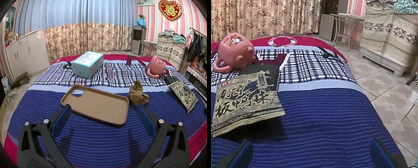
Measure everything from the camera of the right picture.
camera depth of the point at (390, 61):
67.6 in
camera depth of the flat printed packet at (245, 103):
6.7 in
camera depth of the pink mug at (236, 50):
10.8 in
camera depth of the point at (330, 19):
100.3 in
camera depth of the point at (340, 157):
5.9 in
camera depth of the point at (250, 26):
86.1 in
